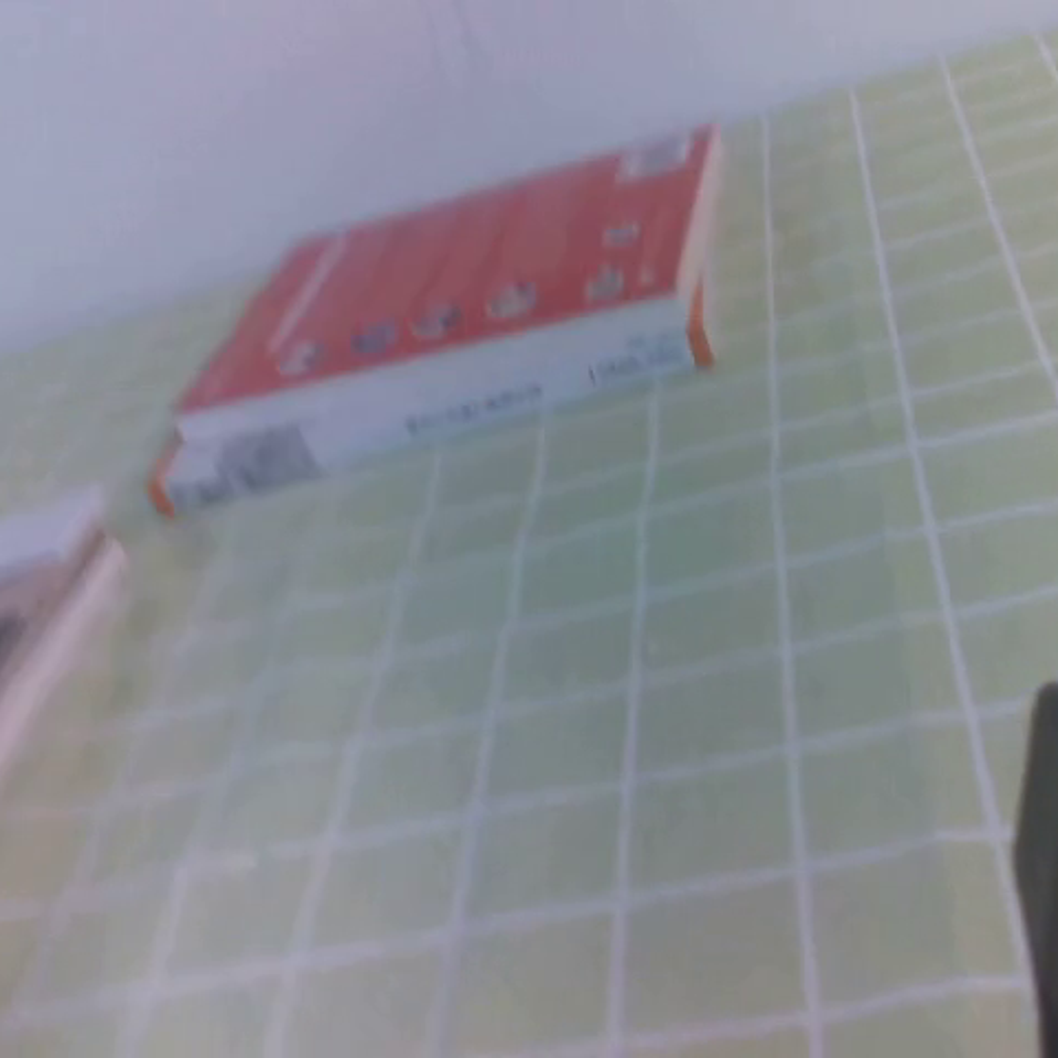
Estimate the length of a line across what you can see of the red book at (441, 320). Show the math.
Actual size ≈ 25.2 cm
Edge pixels: (183, 394), (711, 244)
Size in pixels = √((711 − 183)² + (394 − 244)²) = 549 px
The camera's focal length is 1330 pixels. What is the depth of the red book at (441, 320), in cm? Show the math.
Distance = focal length × actual size / size in pixels = 1330 × 25.2 / 549 = 61.0 cm
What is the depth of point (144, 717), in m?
0.48
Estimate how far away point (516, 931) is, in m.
0.34
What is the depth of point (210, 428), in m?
0.60
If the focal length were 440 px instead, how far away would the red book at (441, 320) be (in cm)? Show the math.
Distance = focal length × actual size / size in pixels = 440 × 25.2 / 549 = 20.2 cm
